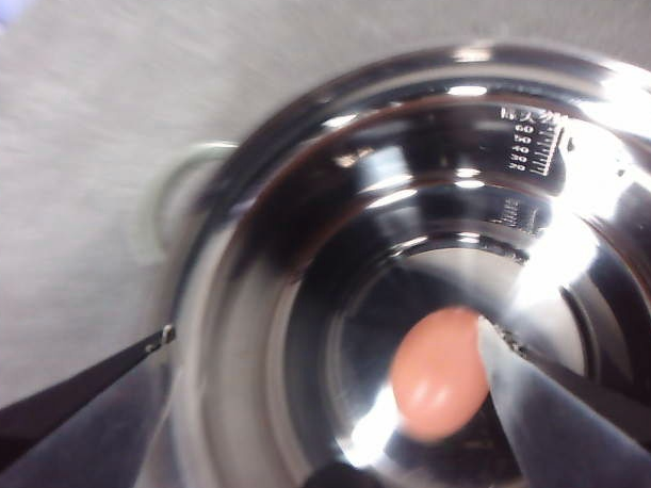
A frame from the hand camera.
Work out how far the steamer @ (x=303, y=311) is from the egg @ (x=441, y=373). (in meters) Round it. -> roughly 0.08 meters
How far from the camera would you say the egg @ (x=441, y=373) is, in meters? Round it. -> roughly 0.20 meters
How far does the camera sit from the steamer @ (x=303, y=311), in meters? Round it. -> roughly 0.25 meters
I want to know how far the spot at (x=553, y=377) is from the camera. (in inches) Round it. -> roughly 3 inches
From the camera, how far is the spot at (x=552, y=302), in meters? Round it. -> roughly 0.24 meters
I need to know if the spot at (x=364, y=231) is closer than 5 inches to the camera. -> no
